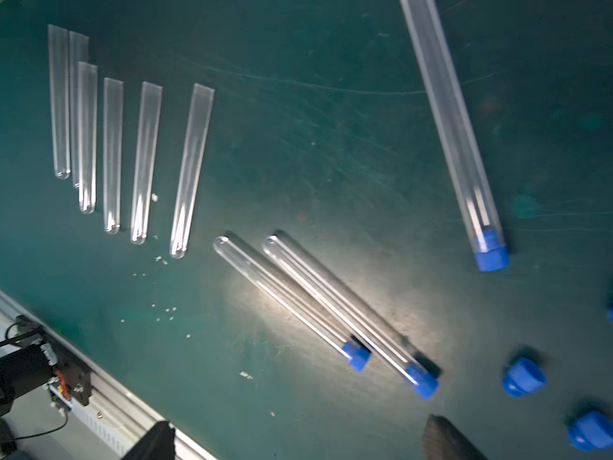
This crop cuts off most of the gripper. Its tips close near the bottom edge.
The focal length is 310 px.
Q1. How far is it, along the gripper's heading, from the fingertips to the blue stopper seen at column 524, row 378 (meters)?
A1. 0.073 metres.

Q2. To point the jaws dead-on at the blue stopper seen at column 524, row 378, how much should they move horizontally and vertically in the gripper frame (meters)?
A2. 0.133 metres to the right / 0.050 metres down.

